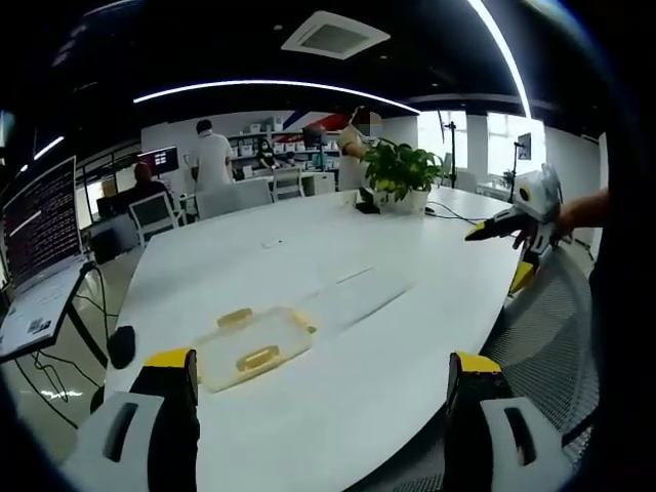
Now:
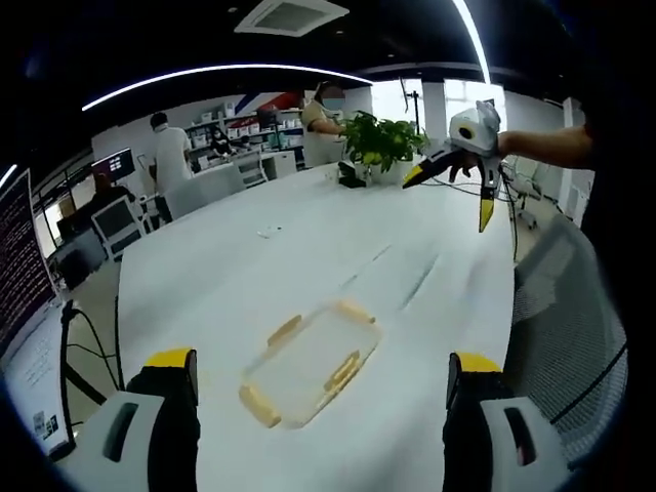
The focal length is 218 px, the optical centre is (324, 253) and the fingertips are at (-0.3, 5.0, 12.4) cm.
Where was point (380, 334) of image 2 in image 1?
[312, 342]
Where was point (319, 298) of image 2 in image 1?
[277, 302]
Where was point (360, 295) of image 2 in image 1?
[314, 308]
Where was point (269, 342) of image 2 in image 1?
[219, 323]
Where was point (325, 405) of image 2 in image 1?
[238, 383]
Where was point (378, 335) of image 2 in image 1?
[310, 343]
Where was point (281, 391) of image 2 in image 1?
[213, 362]
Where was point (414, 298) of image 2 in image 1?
[363, 320]
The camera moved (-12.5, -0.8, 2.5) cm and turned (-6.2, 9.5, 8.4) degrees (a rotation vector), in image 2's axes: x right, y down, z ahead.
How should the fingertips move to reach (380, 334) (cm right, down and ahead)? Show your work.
Same point in image 1: (312, 342)
Lens distortion: small
With the camera's turn undone = (312, 342) rotated by (6.2, -9.5, -8.4) degrees = (288, 320)
Shift in x = 288 - 380 = -92 px
Pixels from centre = 288 - 324 = -36 px
Depth = (focal length · move right - pixels from centre · move ahead) / shift = (218 · (-12.5) - (-36) · 2.5) / (-92) = (-2725 - (-90)) / (-92) = -2635 / (-92) = 28.6 cm
Right of the camera ≈ 7.9 cm
Down from the camera ≈ 11.5 cm
Offset = (right, down, depth) - fingertips = (7.9, 11.5, 28.6) - (-0.3, 5.0, 12.4) = (8.2, 6.5, 16.2) cm
Is that point where the fingertips would close? no
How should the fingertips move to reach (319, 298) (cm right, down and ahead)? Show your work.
Same point in image 1: (277, 302)
Lens distortion: small
With the camera's turn undone = (277, 302) rotated by (6.2, -9.5, -8.4) degrees = (245, 289)
Shift in x = 245 - 319 = -74 px
Pixels from centre = 245 - 324 = -79 px
Depth = (focal length · move right - pixels from centre · move ahead) / shift = (218 · (-12.5) - (-79) · 2.5) / (-74) = (-2725 - (-197.5)) / (-74) = -2527.5 / (-74) = 34.2 cm
Right of the camera ≈ -0.9 cm
Down from the camera ≈ 7.2 cm
Offset = (right, down, depth) - fingertips = (-0.9, 7.2, 34.2) - (-0.3, 5.0, 12.4) = (-0.6, 2.2, 21.8) cm
Is that point where the fingertips would close? no
